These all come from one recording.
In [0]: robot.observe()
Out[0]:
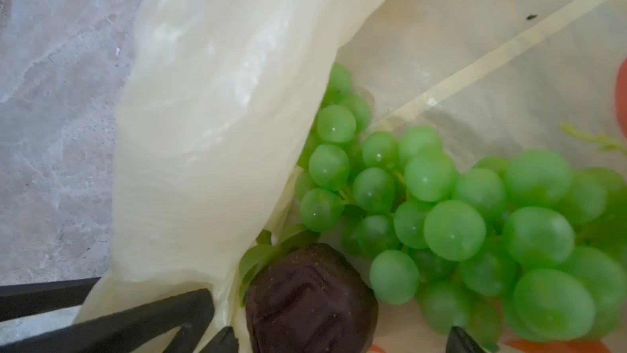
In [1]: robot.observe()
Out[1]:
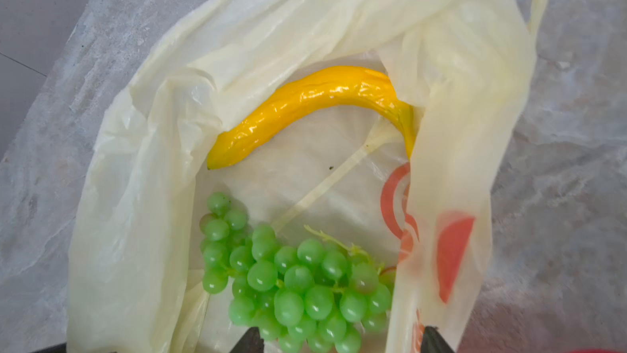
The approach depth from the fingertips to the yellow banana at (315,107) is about 0.176 m.
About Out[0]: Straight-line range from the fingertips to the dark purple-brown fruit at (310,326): 0.013 m.
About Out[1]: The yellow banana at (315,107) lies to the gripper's left.
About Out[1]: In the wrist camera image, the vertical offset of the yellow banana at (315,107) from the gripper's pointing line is 0.040 m up.
